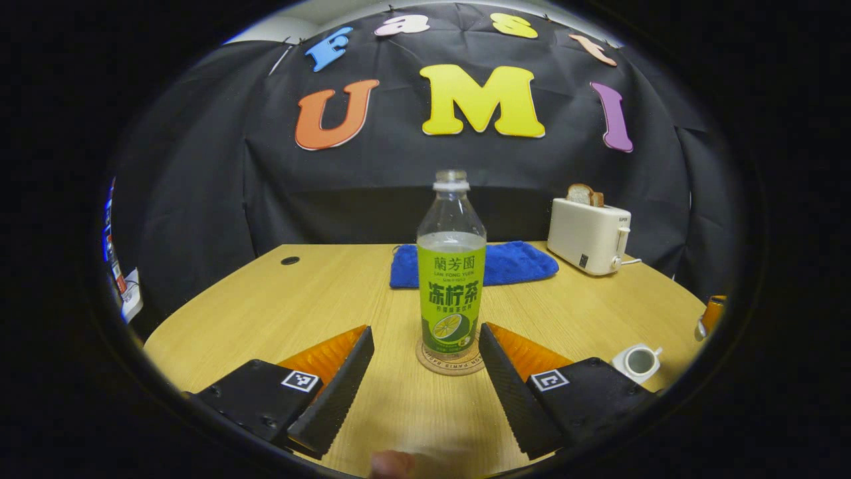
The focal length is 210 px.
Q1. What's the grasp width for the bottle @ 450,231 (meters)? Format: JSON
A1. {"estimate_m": 0.05}

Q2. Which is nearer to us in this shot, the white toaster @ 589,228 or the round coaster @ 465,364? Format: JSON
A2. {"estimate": "round coaster"}

